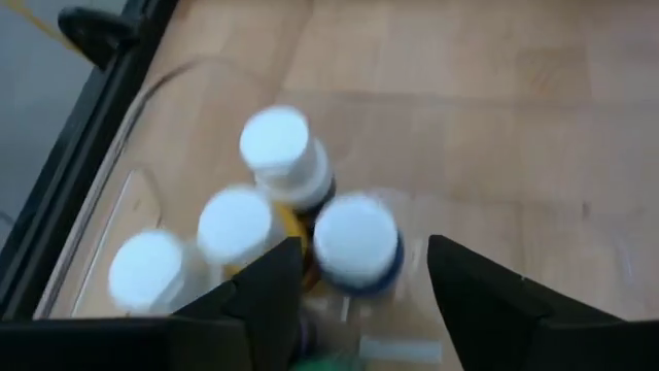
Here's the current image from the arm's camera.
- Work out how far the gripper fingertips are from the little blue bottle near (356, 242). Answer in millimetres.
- 11 mm
